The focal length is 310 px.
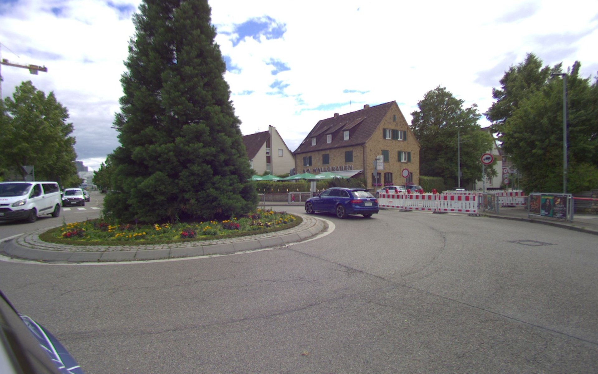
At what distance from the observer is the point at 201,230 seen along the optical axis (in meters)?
9.42

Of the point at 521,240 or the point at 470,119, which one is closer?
the point at 521,240

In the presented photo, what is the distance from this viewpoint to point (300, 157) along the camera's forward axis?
1912 inches

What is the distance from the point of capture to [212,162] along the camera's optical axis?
37.1 feet

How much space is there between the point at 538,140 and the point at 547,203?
4.62 m

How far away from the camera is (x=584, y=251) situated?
6.95 m

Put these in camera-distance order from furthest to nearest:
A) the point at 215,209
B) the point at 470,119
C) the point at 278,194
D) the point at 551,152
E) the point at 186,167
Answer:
the point at 470,119 → the point at 278,194 → the point at 551,152 → the point at 186,167 → the point at 215,209

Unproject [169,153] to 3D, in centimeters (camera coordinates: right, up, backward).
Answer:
(-400, 102, -999)

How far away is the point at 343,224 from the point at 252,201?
3797 millimetres

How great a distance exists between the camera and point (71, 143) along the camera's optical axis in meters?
32.0

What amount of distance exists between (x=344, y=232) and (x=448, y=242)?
3.27 meters

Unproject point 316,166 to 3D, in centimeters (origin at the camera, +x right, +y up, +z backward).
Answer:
(325, 272, -4528)

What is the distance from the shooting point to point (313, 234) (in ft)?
33.1

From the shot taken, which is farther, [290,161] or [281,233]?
[290,161]

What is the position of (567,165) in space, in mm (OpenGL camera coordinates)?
(12099, 906, -13759)

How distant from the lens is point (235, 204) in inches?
429

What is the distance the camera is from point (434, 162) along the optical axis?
50577 mm

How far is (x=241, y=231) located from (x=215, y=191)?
2.17 metres

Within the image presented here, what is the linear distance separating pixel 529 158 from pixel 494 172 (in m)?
37.9

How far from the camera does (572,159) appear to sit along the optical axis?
46.3 ft

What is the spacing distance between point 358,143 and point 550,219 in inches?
1082

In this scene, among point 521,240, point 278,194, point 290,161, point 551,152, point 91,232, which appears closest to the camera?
point 521,240
